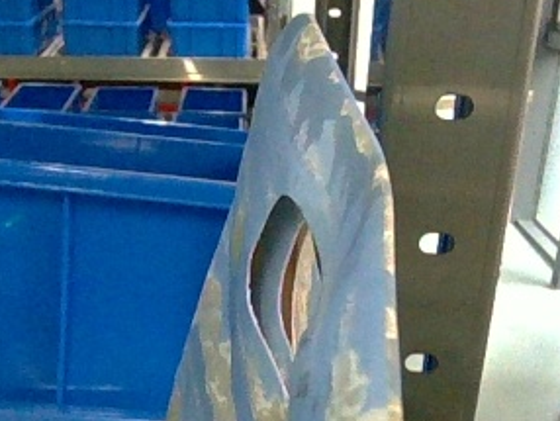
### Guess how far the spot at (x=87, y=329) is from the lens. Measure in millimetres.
Maybe 458 millimetres.

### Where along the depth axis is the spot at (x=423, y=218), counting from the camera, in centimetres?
About 29.2 centimetres.

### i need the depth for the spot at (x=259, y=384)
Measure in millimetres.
Approximately 113 millimetres.

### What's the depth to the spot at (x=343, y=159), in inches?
That's 3.5 inches.

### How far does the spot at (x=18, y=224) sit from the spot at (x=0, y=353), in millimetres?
~83 millimetres

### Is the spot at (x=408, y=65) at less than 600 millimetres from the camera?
yes

